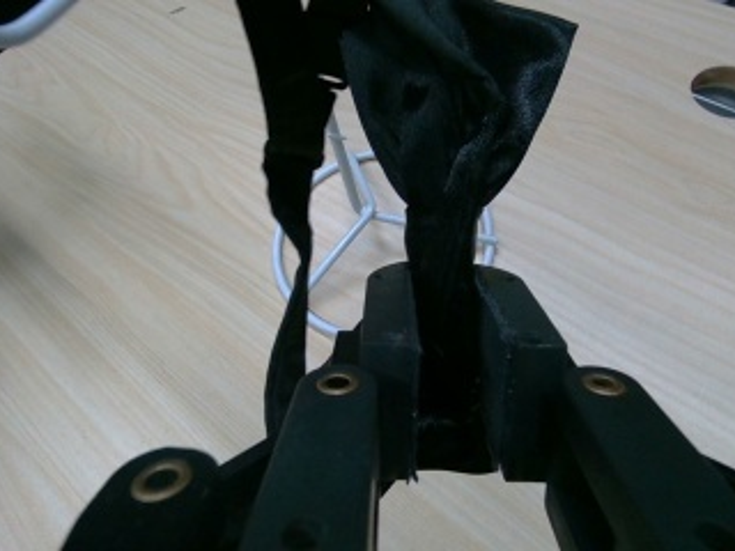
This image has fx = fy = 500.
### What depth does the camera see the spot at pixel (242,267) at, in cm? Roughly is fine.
32 cm

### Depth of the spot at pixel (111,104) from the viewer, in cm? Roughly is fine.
42 cm

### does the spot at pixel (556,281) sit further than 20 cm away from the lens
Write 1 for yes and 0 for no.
1

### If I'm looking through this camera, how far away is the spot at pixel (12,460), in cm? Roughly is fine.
28 cm

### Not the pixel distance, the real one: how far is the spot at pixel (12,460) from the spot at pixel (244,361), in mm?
136 mm

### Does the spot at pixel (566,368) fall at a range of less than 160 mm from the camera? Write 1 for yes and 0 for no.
1

